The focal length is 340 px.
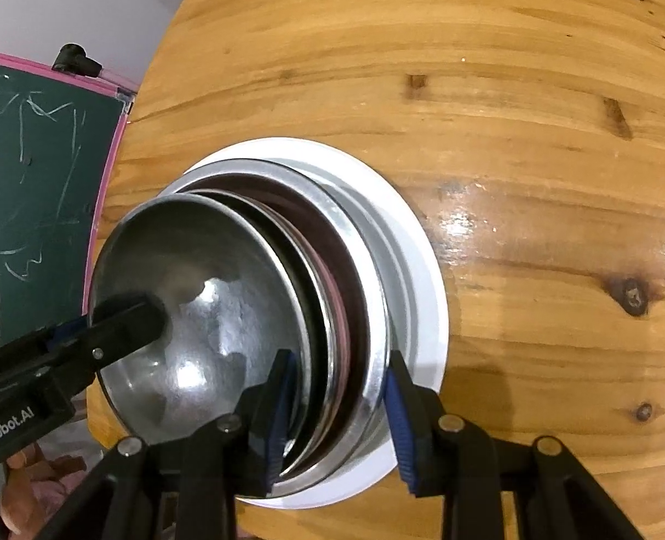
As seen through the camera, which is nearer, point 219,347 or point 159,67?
point 219,347

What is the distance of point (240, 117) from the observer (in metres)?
0.23

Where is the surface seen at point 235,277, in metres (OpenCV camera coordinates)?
(-0.040, 0.003, 0.134)

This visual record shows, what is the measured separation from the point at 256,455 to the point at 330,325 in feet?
0.17

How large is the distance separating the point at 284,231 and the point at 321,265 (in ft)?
0.06

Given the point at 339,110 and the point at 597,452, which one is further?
the point at 339,110

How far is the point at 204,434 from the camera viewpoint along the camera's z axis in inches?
2.81

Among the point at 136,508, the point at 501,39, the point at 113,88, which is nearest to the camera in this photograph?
the point at 136,508

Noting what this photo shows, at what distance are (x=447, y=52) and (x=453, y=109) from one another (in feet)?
0.16

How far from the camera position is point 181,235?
129 mm

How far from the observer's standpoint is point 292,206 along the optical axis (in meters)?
0.13

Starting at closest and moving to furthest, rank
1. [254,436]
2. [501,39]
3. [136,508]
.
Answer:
[136,508] → [254,436] → [501,39]

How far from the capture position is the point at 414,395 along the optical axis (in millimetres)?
90

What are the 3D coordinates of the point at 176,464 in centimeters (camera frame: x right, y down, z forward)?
(-3.8, 4.7, 6.4)

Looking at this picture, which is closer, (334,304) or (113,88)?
(334,304)

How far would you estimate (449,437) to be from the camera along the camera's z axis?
0.232 feet

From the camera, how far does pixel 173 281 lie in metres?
0.14

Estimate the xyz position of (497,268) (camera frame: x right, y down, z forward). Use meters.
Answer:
(0.086, -0.001, 0.159)

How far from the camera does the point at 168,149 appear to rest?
24.8 cm

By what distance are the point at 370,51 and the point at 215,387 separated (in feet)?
0.76

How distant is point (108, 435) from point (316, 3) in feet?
1.45

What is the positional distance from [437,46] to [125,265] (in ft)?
0.76

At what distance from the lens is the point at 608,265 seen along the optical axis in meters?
0.14
